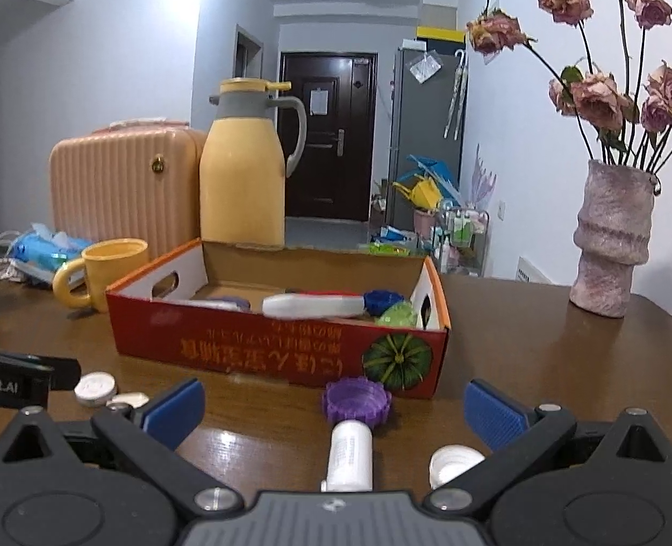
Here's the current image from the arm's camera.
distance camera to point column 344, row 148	181.3 inches
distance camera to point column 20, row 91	103.2 inches
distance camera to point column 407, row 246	113.9 inches
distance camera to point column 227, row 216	23.2 inches
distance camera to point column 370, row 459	9.3 inches
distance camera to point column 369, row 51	167.1 inches
